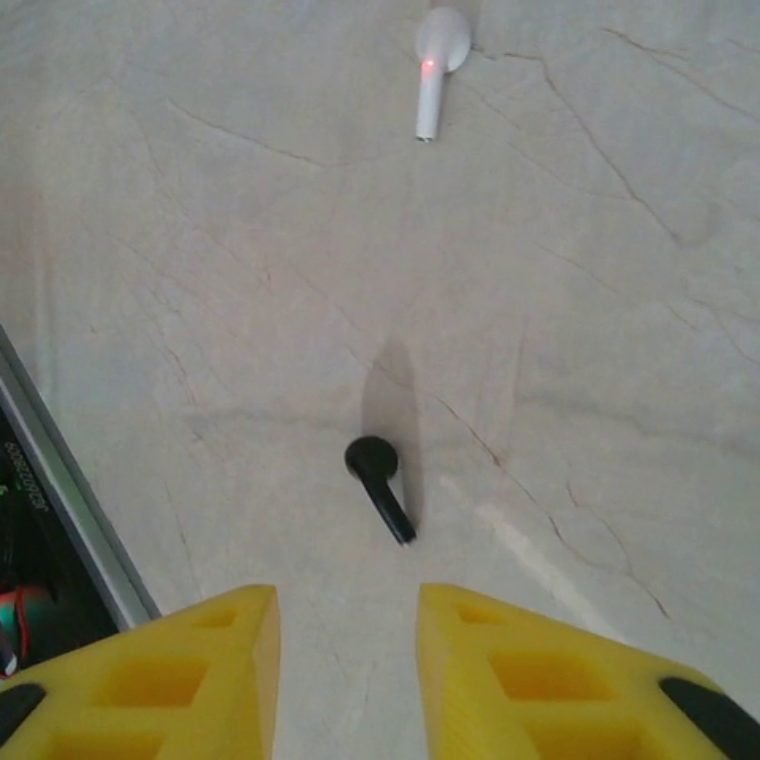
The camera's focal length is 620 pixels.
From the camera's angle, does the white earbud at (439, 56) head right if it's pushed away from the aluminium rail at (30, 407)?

yes

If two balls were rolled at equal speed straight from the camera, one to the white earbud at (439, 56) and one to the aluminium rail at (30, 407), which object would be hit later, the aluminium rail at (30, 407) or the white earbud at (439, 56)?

the aluminium rail

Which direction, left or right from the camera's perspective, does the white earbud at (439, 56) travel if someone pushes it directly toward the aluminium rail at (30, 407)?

left

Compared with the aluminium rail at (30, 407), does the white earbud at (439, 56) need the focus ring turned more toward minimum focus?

yes

